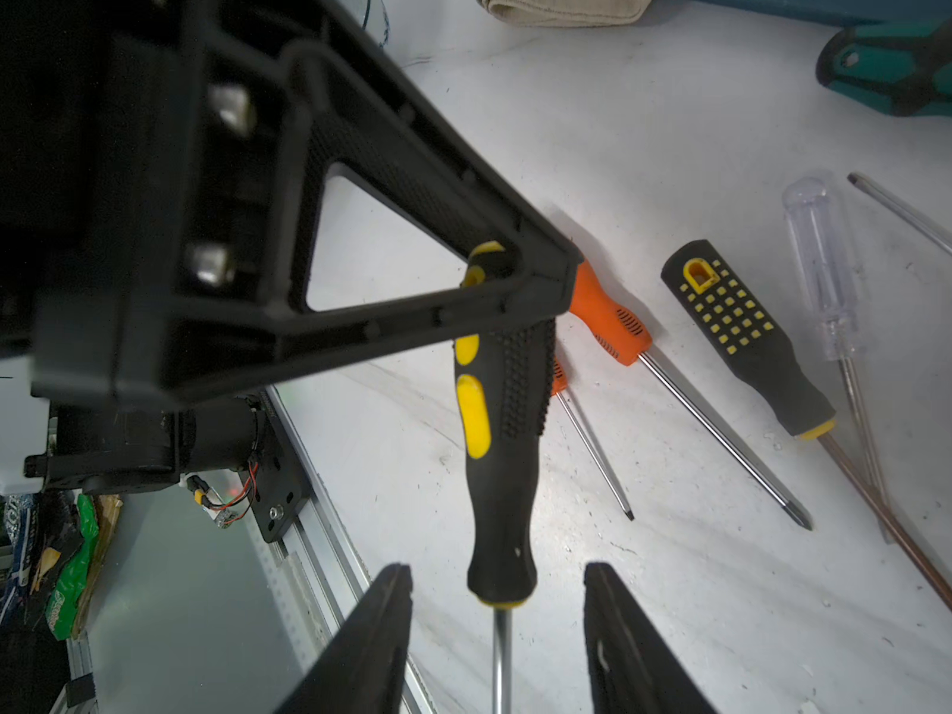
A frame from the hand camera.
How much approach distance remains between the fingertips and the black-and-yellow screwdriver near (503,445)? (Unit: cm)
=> It's 1.6 cm.
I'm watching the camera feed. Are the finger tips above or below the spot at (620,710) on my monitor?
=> The finger tips appear above the spot at (620,710) in the picture.
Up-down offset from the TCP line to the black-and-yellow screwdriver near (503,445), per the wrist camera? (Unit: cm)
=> Nudge it 2.6 cm up.
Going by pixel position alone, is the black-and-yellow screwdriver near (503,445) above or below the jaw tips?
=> The black-and-yellow screwdriver near (503,445) appears above the jaw tips in the picture.
